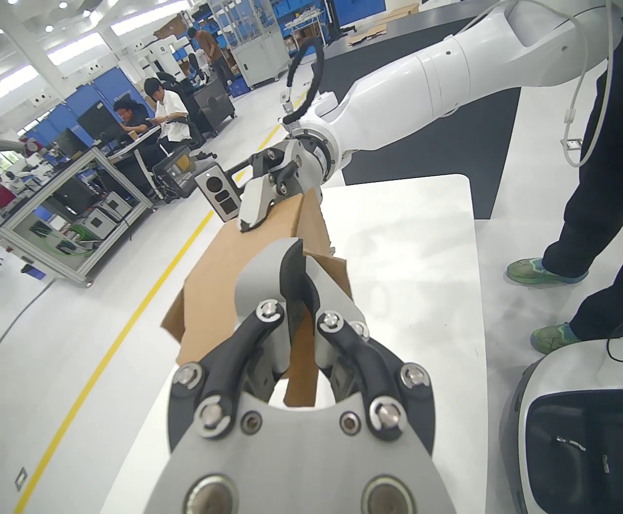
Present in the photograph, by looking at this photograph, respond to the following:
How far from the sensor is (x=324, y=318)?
86 millimetres

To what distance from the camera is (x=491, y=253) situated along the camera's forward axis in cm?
111.4

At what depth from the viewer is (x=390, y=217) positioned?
556mm

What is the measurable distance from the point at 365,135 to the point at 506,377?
1.04 metres

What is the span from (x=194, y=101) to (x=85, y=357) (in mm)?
3528

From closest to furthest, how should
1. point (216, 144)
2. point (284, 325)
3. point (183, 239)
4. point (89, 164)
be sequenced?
point (284, 325) → point (183, 239) → point (89, 164) → point (216, 144)

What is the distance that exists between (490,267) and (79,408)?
258.6 cm

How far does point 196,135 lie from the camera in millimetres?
3131

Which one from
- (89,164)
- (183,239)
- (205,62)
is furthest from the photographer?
(205,62)

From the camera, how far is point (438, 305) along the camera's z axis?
0.40 m

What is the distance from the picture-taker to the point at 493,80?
24.2cm

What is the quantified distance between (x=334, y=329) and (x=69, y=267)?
3.14m

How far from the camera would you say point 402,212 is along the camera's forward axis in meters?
0.55

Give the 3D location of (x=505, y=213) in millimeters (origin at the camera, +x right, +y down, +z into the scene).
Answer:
(1090, -249, 1208)

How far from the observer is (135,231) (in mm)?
2696

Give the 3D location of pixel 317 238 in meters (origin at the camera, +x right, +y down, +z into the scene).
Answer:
(0.012, -0.018, 0.197)

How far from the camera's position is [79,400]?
1449 mm

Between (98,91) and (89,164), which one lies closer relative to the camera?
(89,164)

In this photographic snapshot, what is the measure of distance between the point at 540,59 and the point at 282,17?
611.3 cm

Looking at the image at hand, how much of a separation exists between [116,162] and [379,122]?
10.554ft

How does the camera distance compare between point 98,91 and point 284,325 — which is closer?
point 284,325

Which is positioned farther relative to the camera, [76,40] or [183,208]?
[76,40]

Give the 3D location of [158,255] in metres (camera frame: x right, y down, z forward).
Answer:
(-1.373, -0.044, 2.163)
